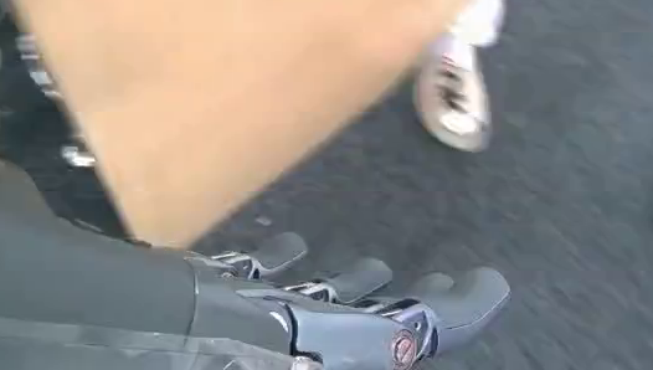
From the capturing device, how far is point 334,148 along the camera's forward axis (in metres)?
0.903

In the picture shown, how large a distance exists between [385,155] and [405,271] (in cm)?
19.9

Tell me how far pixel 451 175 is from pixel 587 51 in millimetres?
487

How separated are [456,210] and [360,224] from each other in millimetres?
177

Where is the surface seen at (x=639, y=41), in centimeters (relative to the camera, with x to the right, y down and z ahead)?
(72.8, -33.3, 119.0)

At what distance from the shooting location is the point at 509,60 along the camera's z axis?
1.063 m

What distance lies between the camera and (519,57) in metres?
1.072

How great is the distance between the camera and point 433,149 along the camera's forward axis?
0.948 meters

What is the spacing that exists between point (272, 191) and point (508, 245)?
0.418 m

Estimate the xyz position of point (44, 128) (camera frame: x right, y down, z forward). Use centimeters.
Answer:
(-43.2, -8.7, 83.6)

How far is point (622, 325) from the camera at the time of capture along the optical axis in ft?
3.036

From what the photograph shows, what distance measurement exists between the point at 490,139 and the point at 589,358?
408mm

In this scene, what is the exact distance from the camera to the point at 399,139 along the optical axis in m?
0.941

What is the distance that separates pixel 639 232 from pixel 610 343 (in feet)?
0.775

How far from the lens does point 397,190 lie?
0.907 m

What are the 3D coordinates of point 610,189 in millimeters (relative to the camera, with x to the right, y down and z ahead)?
(555, 9, 1024)

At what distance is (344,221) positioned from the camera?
863 mm

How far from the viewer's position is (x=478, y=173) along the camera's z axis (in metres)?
0.955
